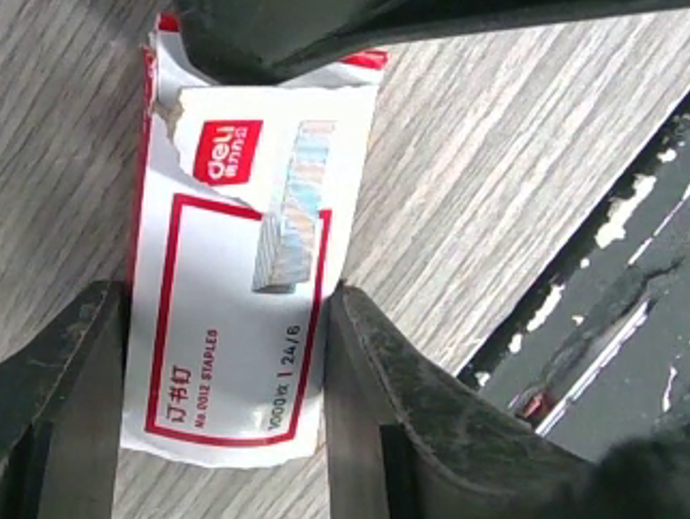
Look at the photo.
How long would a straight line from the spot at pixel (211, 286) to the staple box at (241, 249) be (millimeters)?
Roughly 8 millimeters.
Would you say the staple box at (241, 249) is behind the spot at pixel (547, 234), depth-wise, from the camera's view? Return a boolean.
False
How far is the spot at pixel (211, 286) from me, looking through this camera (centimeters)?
The camera is 13.1 centimeters from the spot at pixel (211, 286).
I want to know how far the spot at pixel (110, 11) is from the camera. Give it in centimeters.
It's 12.9 centimeters away.
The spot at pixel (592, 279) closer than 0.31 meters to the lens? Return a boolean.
True
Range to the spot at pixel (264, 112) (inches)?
4.7 inches or so.
